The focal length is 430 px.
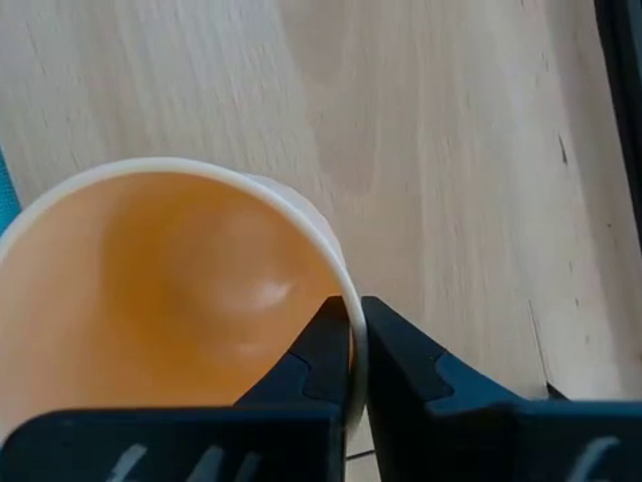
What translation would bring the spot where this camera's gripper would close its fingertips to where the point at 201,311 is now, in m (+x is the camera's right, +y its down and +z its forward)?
(-0.046, 0.003, 0.026)

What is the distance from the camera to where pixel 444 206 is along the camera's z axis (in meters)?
0.186

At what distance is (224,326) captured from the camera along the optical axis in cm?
13.6

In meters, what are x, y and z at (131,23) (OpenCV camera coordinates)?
(-0.075, -0.086, 0.170)

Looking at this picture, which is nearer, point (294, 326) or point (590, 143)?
point (294, 326)

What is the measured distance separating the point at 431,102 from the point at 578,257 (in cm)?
10.2

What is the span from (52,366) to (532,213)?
190mm

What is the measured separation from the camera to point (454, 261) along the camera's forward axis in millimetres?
189

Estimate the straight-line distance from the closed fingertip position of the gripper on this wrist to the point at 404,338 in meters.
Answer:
0.028

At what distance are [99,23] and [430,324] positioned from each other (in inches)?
7.23

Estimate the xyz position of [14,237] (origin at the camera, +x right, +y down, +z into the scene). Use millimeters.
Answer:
(-60, -1, 84)

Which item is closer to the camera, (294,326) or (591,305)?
(294,326)

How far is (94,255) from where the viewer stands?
0.107 metres

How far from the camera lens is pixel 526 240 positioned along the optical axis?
0.644 ft

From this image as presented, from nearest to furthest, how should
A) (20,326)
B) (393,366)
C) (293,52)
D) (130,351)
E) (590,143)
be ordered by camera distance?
1. (393,366)
2. (20,326)
3. (130,351)
4. (293,52)
5. (590,143)

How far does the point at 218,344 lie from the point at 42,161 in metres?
0.116

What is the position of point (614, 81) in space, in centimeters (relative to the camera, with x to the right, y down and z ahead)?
(13.6, -7.4, 20.1)

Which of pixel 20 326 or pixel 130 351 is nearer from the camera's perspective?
pixel 20 326

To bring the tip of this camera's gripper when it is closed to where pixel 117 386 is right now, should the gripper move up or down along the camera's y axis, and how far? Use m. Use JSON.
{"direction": "down", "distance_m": 0.019}

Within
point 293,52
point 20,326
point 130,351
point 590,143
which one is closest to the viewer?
point 20,326

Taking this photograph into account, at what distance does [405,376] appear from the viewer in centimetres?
6.7

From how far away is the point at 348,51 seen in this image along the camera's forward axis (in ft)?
0.573

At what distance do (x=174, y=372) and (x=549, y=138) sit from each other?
0.182m

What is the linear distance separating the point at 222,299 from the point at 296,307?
2.3 cm

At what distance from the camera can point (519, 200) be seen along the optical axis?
194 millimetres

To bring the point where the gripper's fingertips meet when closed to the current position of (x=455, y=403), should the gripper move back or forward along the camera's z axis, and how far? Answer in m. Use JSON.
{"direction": "back", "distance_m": 0.051}

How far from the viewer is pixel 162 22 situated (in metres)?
0.170
